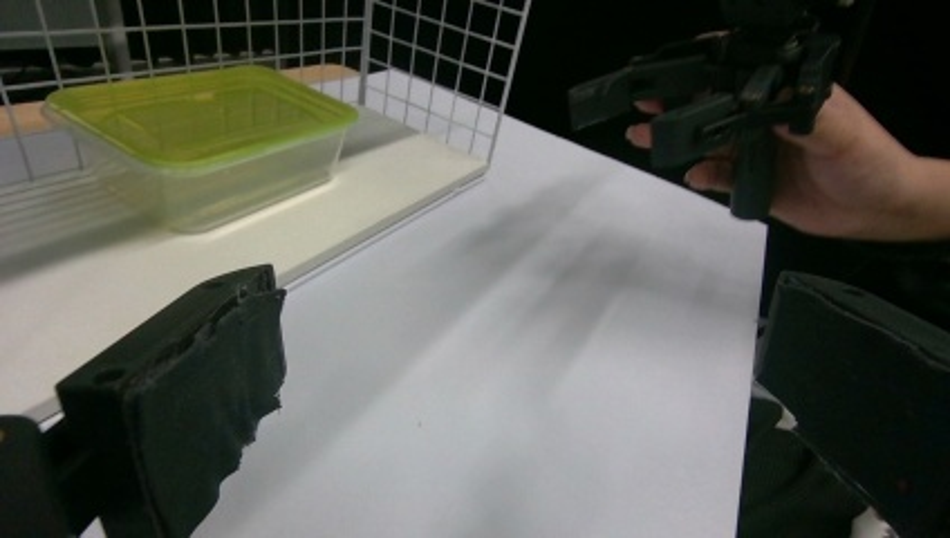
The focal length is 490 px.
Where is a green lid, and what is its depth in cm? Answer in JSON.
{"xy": [196, 140], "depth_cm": 33.9}
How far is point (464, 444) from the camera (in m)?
0.223
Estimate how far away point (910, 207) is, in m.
0.276
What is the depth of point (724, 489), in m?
0.235
